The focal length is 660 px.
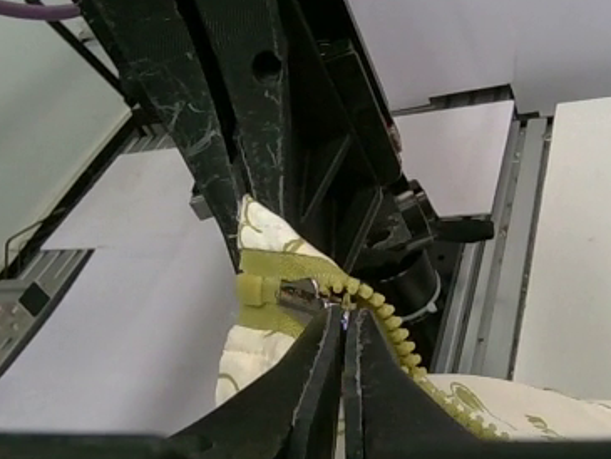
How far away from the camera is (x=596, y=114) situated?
64.9 centimetres

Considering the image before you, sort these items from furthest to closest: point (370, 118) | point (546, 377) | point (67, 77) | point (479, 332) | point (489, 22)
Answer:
point (67, 77)
point (489, 22)
point (479, 332)
point (546, 377)
point (370, 118)

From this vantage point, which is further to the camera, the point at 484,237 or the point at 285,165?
the point at 484,237

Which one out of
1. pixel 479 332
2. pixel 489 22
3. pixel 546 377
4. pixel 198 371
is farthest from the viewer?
pixel 489 22

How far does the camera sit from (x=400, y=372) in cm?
10.3

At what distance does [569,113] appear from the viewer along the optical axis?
670 mm

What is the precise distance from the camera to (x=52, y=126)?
2.639 m

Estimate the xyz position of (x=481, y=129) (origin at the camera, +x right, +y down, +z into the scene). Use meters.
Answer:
(0.193, -0.109, 0.709)

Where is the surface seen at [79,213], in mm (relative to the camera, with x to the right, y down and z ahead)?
(-312, -21, 949)

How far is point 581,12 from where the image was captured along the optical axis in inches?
25.59

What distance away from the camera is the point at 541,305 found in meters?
0.500

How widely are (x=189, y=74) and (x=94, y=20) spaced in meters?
0.034

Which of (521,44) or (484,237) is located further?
(521,44)

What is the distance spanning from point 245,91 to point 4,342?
0.669 metres

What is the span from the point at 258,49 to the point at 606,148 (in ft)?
1.705

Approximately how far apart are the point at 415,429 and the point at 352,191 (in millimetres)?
151

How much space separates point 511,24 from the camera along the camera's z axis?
68.6cm

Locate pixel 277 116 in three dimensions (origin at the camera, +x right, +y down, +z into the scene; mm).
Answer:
(-7, -31, 182)

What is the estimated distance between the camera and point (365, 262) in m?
0.457

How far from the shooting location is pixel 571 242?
0.536 m

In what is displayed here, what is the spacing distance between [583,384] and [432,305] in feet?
0.449

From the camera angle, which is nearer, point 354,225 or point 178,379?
point 354,225

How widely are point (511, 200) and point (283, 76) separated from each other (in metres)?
0.481
